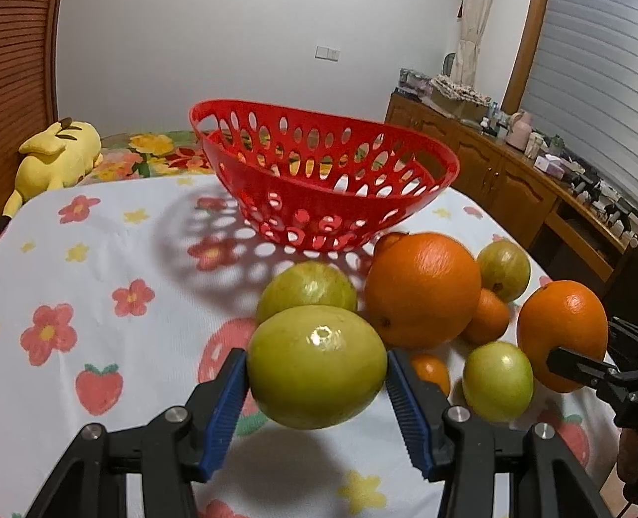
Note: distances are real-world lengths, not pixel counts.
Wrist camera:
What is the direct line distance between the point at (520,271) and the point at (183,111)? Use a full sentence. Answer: distance from the point at (520,271) to the point at (183,111) is roughly 2.13m
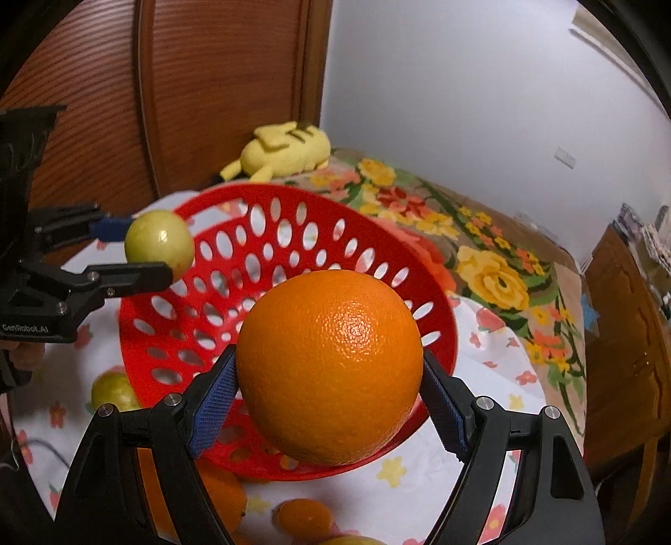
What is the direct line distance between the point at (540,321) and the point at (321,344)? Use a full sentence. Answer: distance from the point at (540,321) to the point at (321,344) is roughly 0.90m
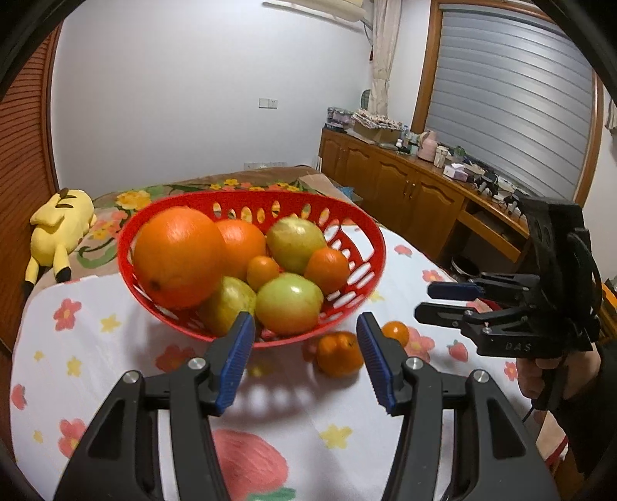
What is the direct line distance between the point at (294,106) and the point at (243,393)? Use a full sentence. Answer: distance from the point at (294,106) to the point at (243,393) is roughly 2.24m
